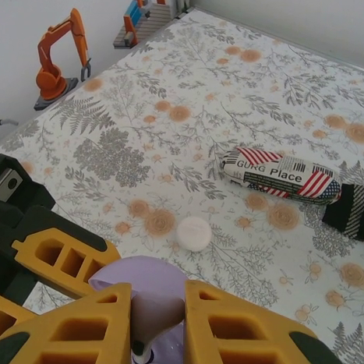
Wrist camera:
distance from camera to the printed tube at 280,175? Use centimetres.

About 42.0 centimetres

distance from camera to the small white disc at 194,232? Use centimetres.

About 41.4 centimetres

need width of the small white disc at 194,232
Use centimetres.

About 4.9 centimetres

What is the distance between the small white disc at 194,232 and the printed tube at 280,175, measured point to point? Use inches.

About 5.6 inches

